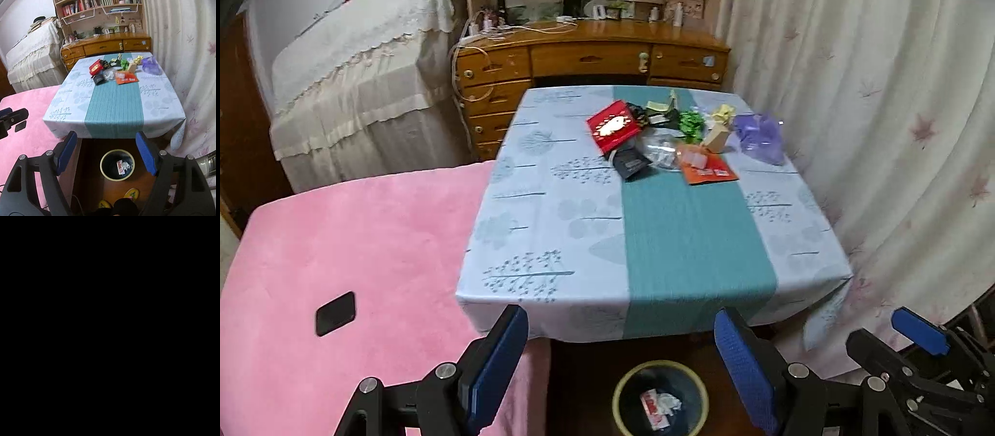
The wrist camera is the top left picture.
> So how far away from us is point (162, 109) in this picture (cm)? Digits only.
37.7
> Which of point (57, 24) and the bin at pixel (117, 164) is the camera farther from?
point (57, 24)
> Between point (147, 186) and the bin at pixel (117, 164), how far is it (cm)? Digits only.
35.8
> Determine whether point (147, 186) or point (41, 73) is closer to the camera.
point (147, 186)
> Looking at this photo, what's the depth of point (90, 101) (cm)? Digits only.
47.5
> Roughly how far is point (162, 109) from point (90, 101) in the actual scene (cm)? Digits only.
32.5
